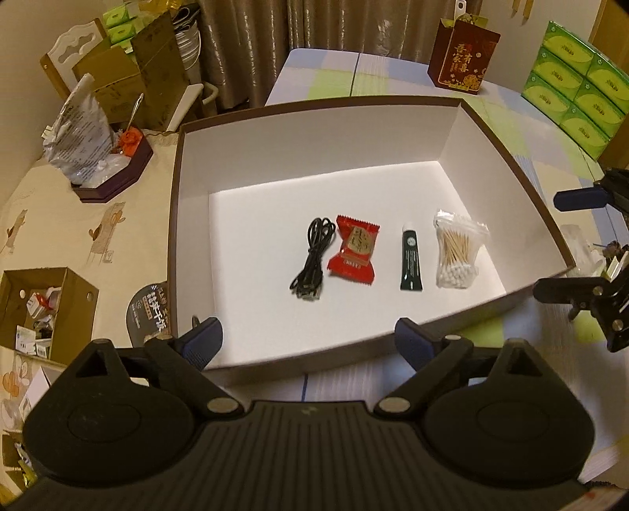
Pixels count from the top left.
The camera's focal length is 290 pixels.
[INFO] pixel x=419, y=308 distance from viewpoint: 0.303 m
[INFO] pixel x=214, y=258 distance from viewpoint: 0.335 m
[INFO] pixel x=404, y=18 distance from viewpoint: 1.083 m
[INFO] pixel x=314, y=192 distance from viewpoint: 0.380 m
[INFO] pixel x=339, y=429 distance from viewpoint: 0.053 m
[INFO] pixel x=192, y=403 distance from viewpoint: 0.063 m
